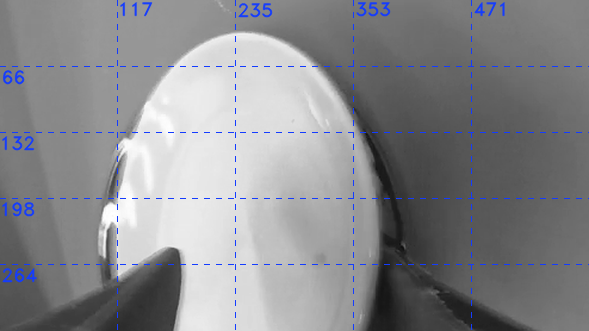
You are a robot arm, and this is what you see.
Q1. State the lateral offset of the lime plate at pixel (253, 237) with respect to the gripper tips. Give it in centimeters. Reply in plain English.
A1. Taken left-right from the claw, the lime plate at pixel (253, 237) is located 1 cm left.

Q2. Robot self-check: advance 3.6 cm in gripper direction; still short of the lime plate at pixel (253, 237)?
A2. No

